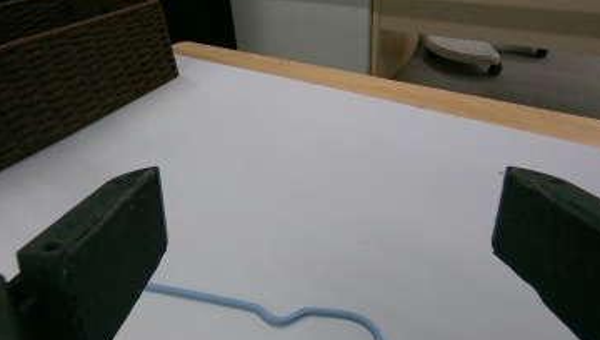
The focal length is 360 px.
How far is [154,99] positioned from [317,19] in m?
1.212

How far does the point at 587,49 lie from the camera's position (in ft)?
3.719

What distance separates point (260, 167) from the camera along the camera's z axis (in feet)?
1.241

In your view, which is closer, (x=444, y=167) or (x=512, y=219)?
(x=512, y=219)

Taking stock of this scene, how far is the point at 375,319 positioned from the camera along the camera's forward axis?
24.3 centimetres

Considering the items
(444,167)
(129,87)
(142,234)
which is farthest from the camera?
(129,87)

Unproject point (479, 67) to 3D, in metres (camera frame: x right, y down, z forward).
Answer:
(0.880, -0.505, 1.766)

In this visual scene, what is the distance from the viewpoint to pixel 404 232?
29.7 centimetres

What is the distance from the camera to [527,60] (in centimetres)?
177.9

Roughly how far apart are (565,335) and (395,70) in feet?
5.605

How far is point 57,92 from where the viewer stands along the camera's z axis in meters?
0.433

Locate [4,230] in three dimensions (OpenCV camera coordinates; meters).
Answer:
(-0.278, 0.057, 0.337)

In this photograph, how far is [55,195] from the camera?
1.216 feet

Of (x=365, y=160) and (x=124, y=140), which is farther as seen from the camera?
(x=124, y=140)

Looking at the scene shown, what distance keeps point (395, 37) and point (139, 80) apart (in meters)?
1.409

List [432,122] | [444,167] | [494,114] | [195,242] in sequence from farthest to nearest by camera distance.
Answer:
[494,114] → [432,122] → [444,167] → [195,242]

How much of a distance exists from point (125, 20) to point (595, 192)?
0.561 m

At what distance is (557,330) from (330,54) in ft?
5.040

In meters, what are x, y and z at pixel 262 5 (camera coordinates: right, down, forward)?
(-0.174, -0.764, 1.653)

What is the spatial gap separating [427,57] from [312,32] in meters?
0.695

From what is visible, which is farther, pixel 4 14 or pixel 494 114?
pixel 4 14

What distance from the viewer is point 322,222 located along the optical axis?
0.313 meters

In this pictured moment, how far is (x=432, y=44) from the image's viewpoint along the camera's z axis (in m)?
1.794
